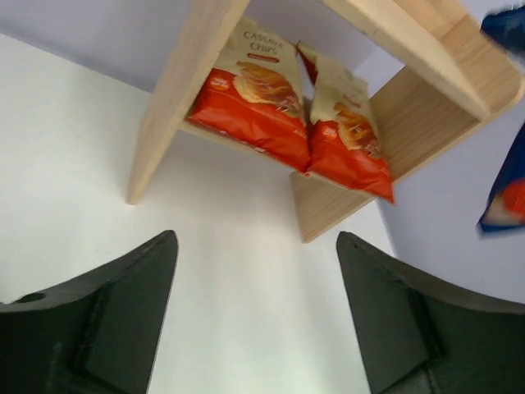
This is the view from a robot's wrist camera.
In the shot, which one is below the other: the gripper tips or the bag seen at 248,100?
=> In the shot, the gripper tips are below the bag seen at 248,100.
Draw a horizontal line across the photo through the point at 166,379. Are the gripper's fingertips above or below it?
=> In the photo, the gripper's fingertips are above the point at 166,379.
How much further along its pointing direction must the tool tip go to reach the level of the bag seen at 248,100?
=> About 0.295 m along the axis.
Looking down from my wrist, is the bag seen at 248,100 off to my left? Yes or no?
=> Yes.
